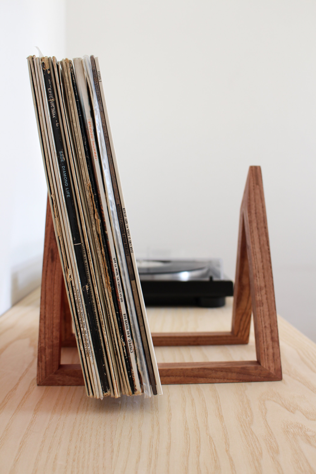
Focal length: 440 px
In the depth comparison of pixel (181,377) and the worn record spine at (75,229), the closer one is the worn record spine at (75,229).
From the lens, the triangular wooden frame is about 47.5 cm away.
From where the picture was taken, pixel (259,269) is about 50.3 cm away.
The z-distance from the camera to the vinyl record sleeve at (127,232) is 40.5 cm.
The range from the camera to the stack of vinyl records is 40.7 cm.
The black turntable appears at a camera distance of 82.8 cm.
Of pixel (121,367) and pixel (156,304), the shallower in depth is pixel (121,367).
